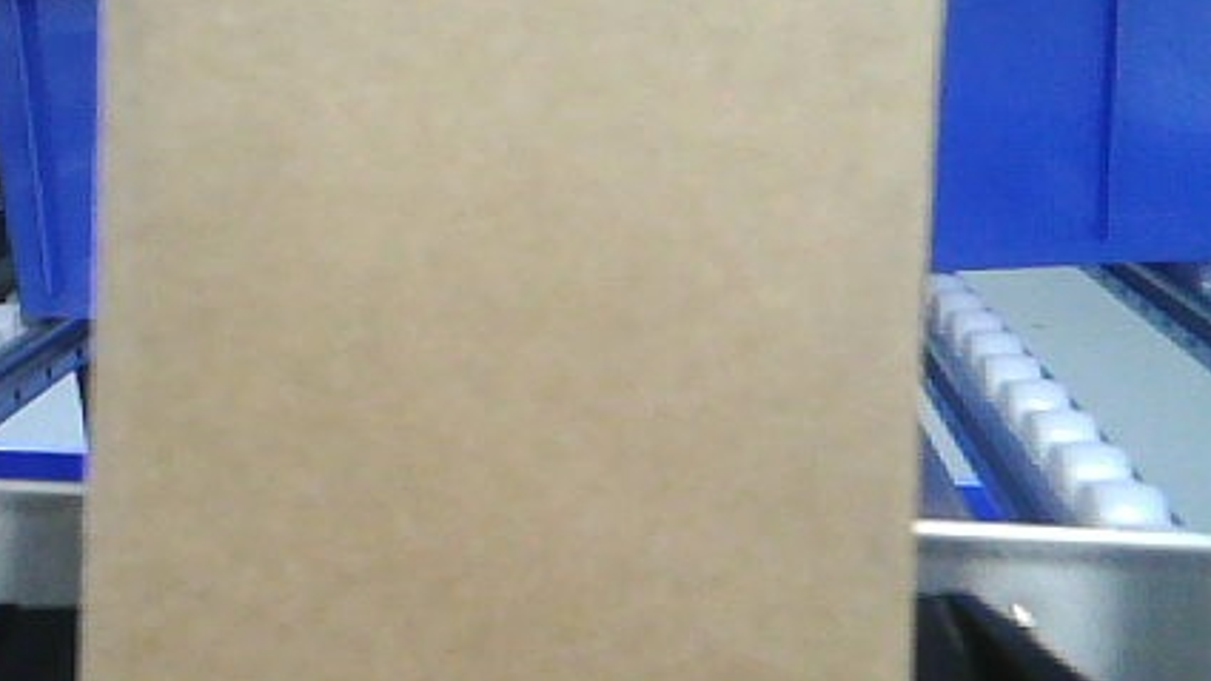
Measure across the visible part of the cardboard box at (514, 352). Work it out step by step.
True size: about 4.8 cm
Endpoints: (94, 345), (918, 360)
Size in the image = sqrt((918 - 94)^2 + (360 - 345)^2) = 824 px
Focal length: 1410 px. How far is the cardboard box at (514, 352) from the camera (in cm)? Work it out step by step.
Distance = focal length * true size / size in the image = 1410 * 4.8 / 824 = 8.2 cm
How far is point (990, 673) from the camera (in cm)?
9.7
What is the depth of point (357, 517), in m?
0.082
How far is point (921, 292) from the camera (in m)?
0.081
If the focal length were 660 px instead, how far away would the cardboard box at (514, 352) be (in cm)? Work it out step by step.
Distance = focal length * true size / size in the image = 660 * 4.8 / 824 = 3.8 cm
